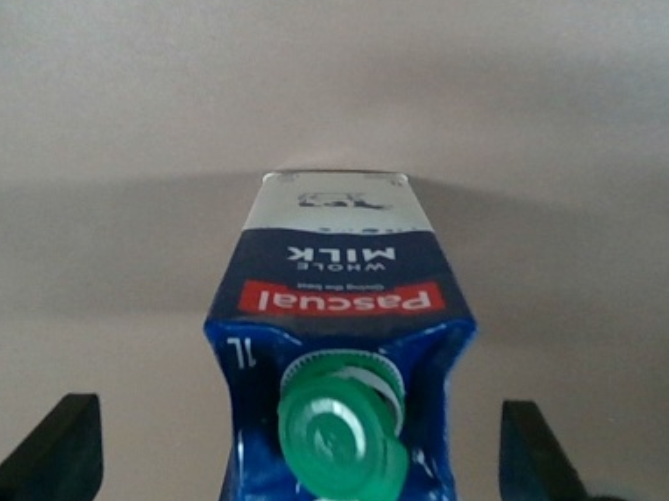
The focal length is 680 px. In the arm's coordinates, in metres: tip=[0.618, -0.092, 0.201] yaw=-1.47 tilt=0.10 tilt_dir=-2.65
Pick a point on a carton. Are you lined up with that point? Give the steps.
Carton: pixel (337, 438)
Going straight down, the gripper lands at: (302, 437)
Error right in the image ~ 0.009 m
Error up in the image ~ 0.005 m
Image right, in the arm's axes = (cos(yaw), sin(yaw)) = (cos(-1.47), sin(-1.47)) = (0.101, -0.995)
Image up, in the arm's axes = (-sin(yaw), cos(yaw)) = (0.995, 0.101)
Move = error right * image right + error up * image up = 0.009 * (0.101, -0.995) + 0.005 * (0.995, 0.101) = (0.006, -0.008) m
Goal = tip + move = (0.618, -0.092) + (0.006, -0.008) = (0.624, -0.100) m
Distance to move = sqrt(0.006**2 + (-0.008)**2) = 0.010 m
Lined up (within 0.02 m)? 0.010 < 0.02, so yes
